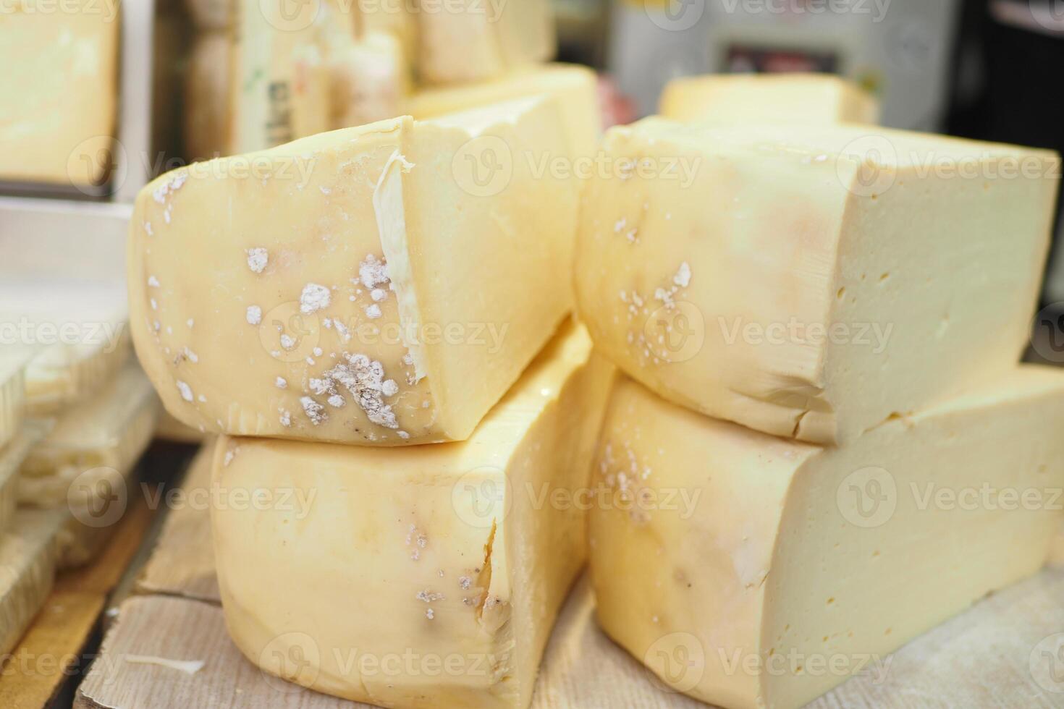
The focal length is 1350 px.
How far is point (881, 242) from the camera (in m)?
0.539
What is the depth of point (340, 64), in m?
0.762
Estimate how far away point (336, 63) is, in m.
0.764
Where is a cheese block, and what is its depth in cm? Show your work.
Location: (357, 276)
Edges: (134, 337), (575, 219)
Size in the image = sqrt((575 - 134)**2 + (337 - 219)**2) = 457 px
Physical size ~ 18.0 cm
Depth = focal length * physical size / size in the image = 1350 * 18.0 / 457 = 53.2 cm
